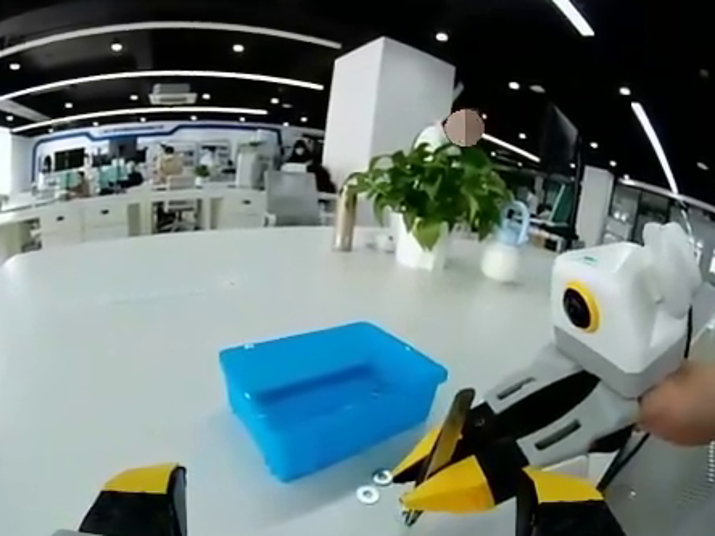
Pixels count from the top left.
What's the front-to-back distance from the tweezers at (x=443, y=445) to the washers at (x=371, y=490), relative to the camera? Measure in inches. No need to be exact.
2 inches

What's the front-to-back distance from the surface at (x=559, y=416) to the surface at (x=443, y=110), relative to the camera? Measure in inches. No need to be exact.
114 inches

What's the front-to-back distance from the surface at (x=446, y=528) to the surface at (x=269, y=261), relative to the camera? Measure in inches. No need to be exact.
23 inches

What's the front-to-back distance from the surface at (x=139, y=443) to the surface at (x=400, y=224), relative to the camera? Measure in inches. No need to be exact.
24 inches

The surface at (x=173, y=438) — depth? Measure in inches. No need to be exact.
9 inches

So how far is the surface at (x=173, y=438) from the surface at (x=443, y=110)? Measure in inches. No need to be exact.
135 inches

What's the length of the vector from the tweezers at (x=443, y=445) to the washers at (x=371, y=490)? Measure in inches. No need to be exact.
4 inches

